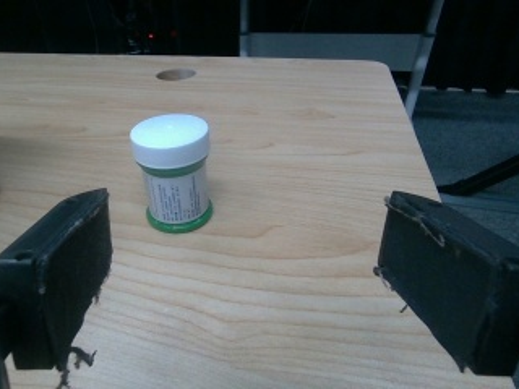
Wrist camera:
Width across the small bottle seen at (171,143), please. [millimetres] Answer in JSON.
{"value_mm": 32}
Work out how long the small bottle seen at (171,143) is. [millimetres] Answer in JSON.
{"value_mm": 63}
